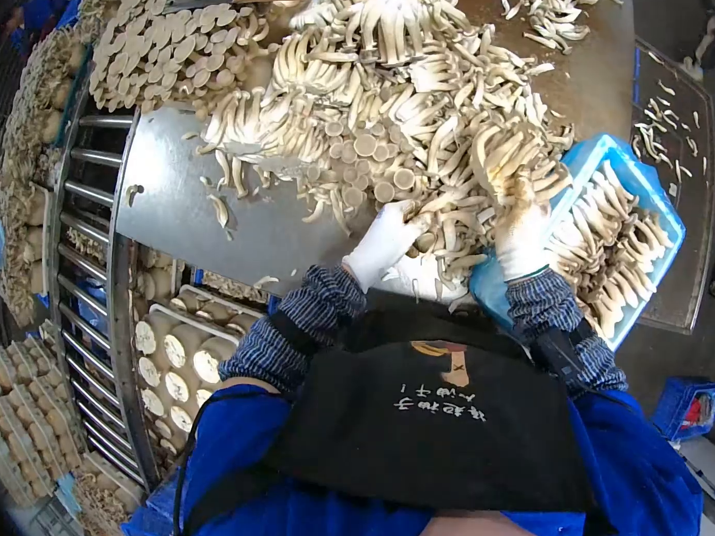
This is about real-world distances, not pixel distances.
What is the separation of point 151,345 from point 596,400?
1173 mm

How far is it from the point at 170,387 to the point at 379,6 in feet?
3.897

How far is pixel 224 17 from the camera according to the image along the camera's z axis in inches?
12.82

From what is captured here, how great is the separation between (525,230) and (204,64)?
20.49 inches

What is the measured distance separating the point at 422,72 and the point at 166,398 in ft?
4.030

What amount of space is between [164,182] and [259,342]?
57.4 cm

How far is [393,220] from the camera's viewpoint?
44.5 cm

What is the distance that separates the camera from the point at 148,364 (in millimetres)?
910

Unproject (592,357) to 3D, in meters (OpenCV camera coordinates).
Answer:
(0.287, 0.120, 0.305)

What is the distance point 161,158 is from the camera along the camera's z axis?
27.12 inches

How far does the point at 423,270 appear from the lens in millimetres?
628

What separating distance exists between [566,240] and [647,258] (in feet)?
0.733

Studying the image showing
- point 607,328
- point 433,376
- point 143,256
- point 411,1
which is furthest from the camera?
point 143,256

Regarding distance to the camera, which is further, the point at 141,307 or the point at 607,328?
the point at 141,307

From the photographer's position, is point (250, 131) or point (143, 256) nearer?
point (250, 131)

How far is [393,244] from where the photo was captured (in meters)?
0.438

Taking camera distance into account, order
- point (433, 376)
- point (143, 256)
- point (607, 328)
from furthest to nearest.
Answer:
point (143, 256) > point (607, 328) > point (433, 376)

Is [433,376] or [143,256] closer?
[433,376]

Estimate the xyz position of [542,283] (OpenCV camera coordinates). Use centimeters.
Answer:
(22.7, 2.1, 34.5)

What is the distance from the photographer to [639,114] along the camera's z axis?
0.580m

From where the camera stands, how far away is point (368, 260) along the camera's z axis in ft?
1.433

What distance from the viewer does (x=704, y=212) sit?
0.551m

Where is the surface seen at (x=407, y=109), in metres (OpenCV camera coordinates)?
(0.078, -0.280, 0.504)
